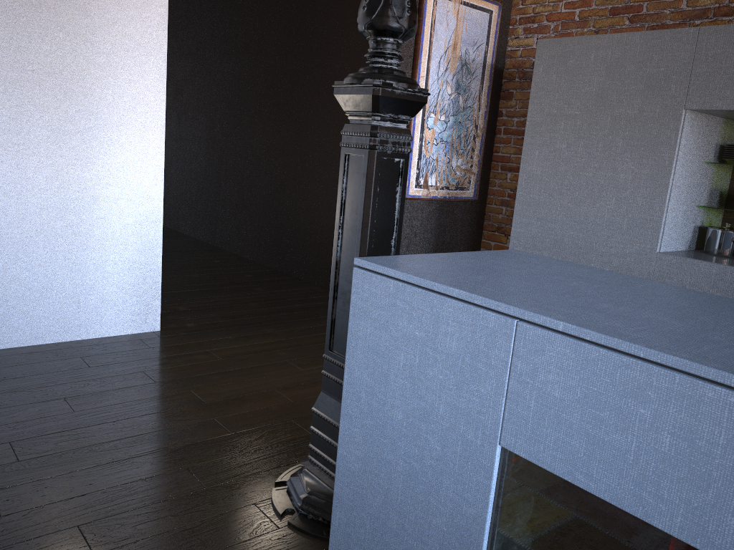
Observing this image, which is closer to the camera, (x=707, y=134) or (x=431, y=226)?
(x=707, y=134)

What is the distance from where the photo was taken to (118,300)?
333 centimetres

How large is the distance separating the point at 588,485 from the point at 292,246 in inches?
169

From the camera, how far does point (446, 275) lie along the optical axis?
55.0 inches

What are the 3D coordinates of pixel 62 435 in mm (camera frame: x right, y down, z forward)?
(-1083, 557, 2257)

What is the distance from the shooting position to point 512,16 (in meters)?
4.72

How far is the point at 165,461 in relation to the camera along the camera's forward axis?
2.15m

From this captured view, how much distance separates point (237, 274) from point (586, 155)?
2.81m

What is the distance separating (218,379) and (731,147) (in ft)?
9.46

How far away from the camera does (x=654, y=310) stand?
1.24 m

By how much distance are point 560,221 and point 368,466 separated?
102 inches

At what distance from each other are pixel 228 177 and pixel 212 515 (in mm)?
4498

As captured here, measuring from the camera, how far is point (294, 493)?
197 cm

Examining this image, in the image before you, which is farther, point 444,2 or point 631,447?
point 444,2

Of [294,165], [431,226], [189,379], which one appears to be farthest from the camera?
[294,165]

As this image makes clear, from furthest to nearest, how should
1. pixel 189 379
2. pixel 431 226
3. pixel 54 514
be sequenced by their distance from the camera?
1. pixel 431 226
2. pixel 189 379
3. pixel 54 514

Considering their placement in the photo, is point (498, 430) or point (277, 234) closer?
point (498, 430)

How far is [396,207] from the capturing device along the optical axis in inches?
71.4

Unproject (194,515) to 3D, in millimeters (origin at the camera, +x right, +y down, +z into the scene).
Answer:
(-505, 693, 1863)

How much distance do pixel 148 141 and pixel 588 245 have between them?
2.44 m

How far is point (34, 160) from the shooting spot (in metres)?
2.94

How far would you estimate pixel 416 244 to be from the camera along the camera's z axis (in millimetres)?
4627

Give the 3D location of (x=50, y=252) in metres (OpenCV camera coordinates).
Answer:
(-1.53, -0.13, 3.07)
